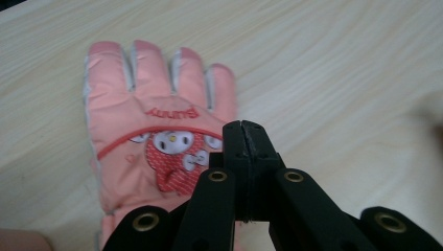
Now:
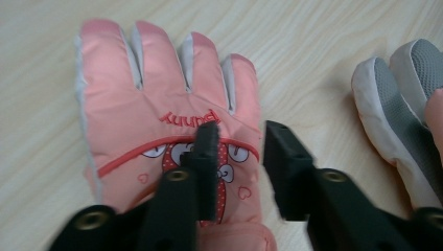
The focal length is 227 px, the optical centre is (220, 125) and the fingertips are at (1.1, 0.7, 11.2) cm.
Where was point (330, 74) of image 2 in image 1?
[421, 104]
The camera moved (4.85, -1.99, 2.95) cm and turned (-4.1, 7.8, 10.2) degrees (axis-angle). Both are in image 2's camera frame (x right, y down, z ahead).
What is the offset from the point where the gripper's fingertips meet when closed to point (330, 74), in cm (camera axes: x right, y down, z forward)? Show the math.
Match in image 1: (421, 104)
Lens distortion: small
Corrected for the turn = (421, 104) rotated by (4.1, -7.8, -10.2) degrees = (366, 61)
Disparity in x = 366 - 330 = 36 px
Pixels from centre = 366 - 220 = 146 px
Depth = (focal length * move right - pixels from centre * move ahead) / disparity = (227 * 4.85 - 146 * 2.95) / 36 = (1100.95 - 430.7) / 36 = 670.25 / 36 = 18.6 cm
Right of the camera = (x - centre x) * depth / focal length = (330 - 220) * 18.6 / 227 = 9.0 cm
Down from the camera = (y - centre y) * depth / focal length = (74 - 125) * 18.6 / 227 = -4.2 cm
From the fingertips = (right, down, depth) - fingertips = (9.0, -4.2, 18.6) - (1.1, 0.7, 11.2) = (7.9, -4.9, 7.4) cm
Between the fingers? no
